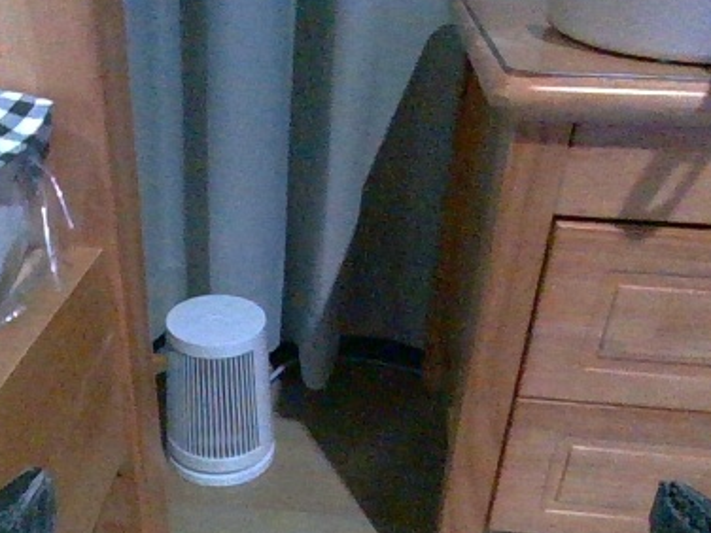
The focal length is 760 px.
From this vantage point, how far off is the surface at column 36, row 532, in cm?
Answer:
Approximately 8.7 cm.
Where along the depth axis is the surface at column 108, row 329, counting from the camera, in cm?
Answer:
Approximately 45.8 cm.
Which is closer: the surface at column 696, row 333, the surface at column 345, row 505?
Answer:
The surface at column 696, row 333.
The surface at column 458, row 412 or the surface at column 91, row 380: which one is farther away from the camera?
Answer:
The surface at column 458, row 412.
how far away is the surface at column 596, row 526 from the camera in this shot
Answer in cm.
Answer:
Approximately 59.4 cm.
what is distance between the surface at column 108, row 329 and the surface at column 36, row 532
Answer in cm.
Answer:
Approximately 38.9 cm.
